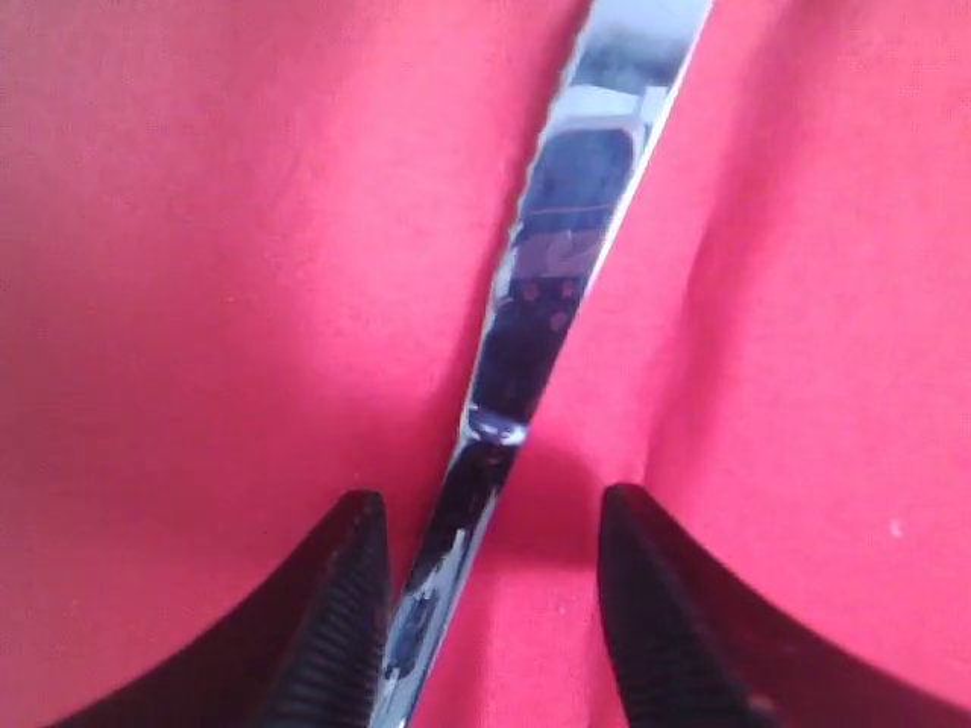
Lining my fingers up with the cloth near (258, 193) takes a sideways move of 4 centimeters to the left.
The lateral correction needed for the silver knife near (634, 44) is to the right.
To bring the jaws onto the silver knife near (634, 44) vertically in the wrist view, the gripper should travel 7 centimeters up.
To be level with the silver knife near (634, 44), the gripper must still advance 1 centimeter.
